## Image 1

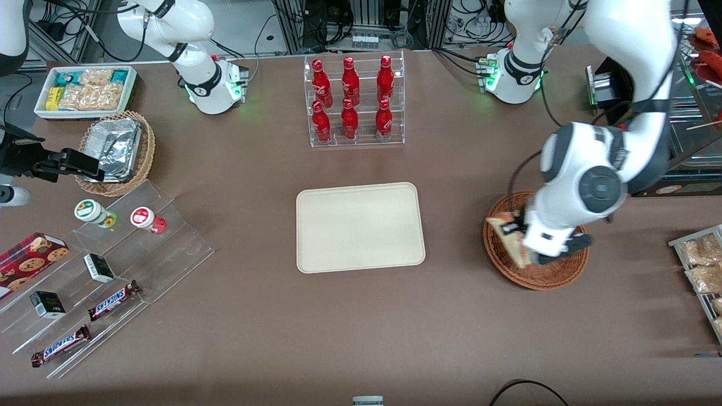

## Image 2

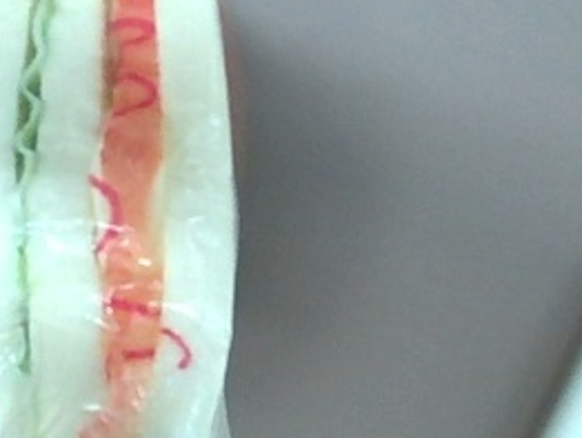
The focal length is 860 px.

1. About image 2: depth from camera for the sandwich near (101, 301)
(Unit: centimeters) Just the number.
12.7
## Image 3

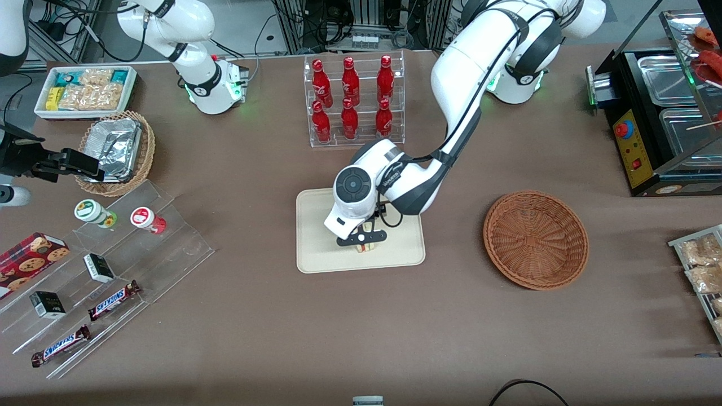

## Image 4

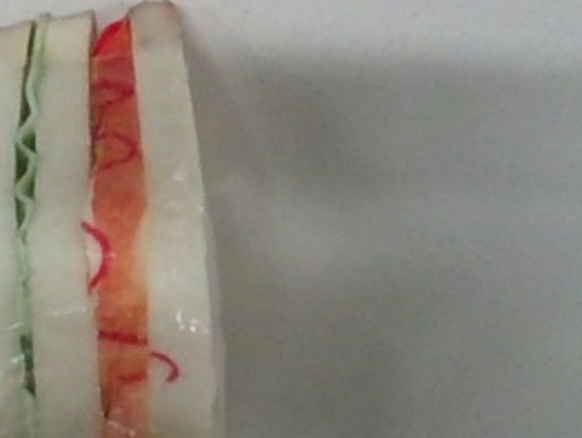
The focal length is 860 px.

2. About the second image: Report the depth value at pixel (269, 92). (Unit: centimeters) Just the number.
33.1
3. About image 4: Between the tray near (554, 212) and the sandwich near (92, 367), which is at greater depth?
tray
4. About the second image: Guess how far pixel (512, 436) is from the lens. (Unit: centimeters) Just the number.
38.8
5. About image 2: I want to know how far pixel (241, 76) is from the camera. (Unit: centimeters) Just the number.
32.8
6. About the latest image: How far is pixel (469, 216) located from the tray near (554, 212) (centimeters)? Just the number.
2.1
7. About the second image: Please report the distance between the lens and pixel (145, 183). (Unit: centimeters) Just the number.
13.3
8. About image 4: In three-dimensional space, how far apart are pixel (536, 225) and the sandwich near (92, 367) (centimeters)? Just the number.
13.4
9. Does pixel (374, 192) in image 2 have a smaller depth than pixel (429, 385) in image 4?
No
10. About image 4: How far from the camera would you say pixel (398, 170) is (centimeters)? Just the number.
22.1
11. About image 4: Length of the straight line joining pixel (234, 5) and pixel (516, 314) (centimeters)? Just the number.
11.0
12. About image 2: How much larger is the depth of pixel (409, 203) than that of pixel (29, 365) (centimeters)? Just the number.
22.6
